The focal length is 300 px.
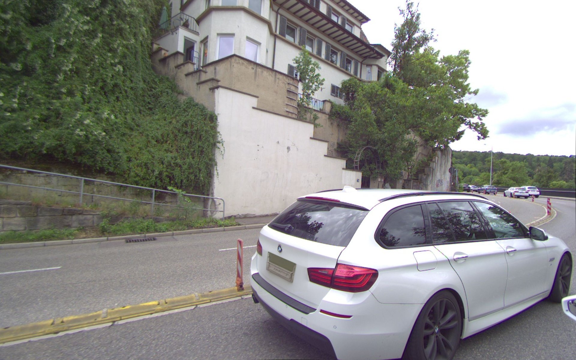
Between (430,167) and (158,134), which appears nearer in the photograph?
(158,134)

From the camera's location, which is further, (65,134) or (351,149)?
(351,149)

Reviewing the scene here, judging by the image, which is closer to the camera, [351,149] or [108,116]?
[108,116]

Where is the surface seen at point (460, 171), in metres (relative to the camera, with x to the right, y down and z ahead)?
(23.07, -1.38, 39.94)

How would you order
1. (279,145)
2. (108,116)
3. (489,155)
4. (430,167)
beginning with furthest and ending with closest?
(489,155), (430,167), (279,145), (108,116)

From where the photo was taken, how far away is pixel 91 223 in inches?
345

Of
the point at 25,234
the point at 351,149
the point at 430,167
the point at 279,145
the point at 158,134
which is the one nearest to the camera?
the point at 25,234

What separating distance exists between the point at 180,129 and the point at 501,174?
245ft

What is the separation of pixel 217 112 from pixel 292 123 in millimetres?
3902

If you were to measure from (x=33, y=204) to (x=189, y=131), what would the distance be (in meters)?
5.53

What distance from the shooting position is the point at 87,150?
32.0 ft

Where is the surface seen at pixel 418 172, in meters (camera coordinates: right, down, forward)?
(10.29, -0.74, 23.59)

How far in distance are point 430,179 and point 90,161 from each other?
2462cm

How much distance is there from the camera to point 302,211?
205 cm

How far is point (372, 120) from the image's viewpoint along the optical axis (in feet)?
55.4

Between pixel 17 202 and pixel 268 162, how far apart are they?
8.55m

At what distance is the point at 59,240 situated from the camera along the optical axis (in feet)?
26.4

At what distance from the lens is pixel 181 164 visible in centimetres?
1146

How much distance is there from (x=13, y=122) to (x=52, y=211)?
3.29m

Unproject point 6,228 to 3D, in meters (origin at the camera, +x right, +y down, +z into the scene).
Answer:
(-7.54, 1.17, 7.85)

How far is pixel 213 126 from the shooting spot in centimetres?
1185

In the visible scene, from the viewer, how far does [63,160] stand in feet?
32.4

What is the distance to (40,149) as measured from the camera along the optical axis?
9.03 meters
